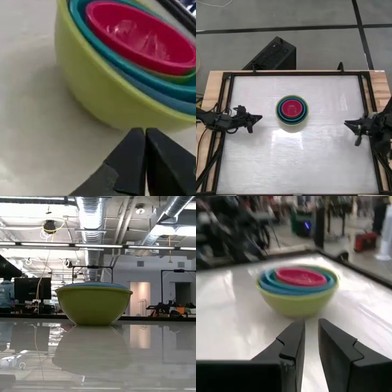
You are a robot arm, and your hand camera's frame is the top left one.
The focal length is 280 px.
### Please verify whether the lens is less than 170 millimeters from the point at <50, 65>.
no

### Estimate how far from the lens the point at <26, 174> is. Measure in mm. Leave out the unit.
222

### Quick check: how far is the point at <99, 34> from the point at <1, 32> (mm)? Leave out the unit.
139

